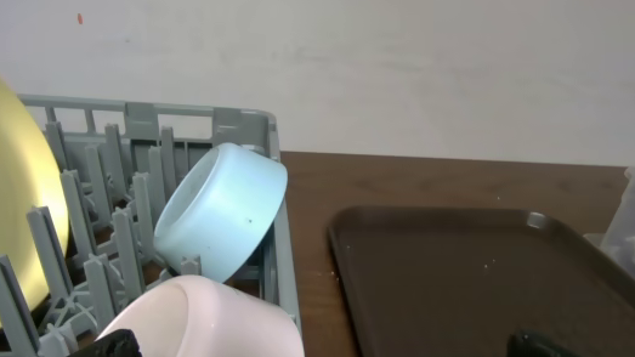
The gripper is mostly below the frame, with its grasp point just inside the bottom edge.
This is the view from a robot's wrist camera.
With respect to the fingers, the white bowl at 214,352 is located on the left.
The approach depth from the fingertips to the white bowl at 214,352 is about 3 cm.
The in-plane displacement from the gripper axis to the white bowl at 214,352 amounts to 4 cm to the left and 3 cm down.
